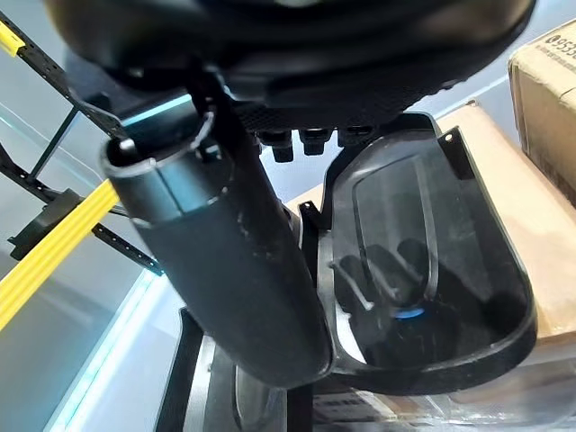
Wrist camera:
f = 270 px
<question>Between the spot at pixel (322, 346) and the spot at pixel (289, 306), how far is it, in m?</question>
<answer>Around 0.024 metres, point to point.</answer>
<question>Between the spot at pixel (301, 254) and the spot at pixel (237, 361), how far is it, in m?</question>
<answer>Around 0.037 metres, point to point.</answer>
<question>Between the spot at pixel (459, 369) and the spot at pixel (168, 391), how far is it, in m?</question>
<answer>Around 0.232 metres, point to point.</answer>
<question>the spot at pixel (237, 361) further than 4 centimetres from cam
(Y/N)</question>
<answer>Y.</answer>
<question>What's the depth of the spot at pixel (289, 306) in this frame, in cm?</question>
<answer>I'd estimate 7.2 centimetres.</answer>
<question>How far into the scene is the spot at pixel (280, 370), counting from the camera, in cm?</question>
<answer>The depth is 8.3 centimetres.</answer>
